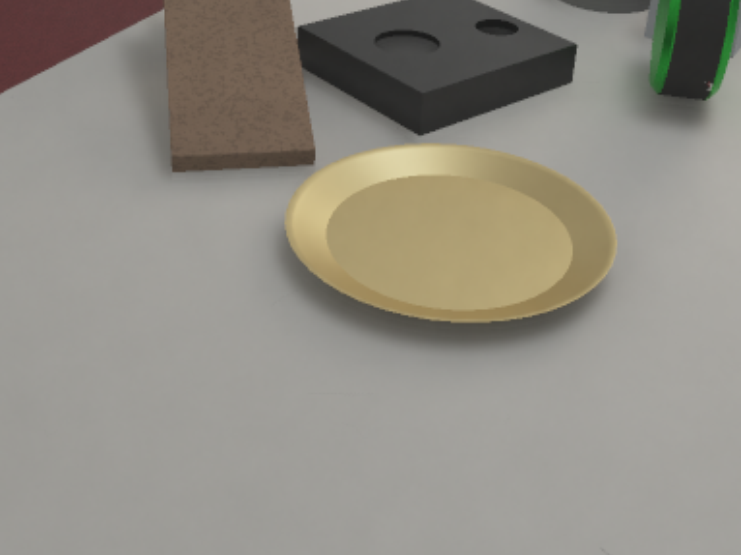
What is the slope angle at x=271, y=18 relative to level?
18 degrees.
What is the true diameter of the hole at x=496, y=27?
1 inch.
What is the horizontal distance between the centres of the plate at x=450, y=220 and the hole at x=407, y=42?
6 inches.
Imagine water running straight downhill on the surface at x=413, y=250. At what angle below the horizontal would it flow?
0 degrees.
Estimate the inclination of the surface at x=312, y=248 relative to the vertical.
65 degrees.
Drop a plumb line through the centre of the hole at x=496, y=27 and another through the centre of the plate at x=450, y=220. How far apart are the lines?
8 inches.
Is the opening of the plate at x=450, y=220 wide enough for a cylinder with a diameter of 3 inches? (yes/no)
Yes.
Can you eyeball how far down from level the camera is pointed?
35 degrees.
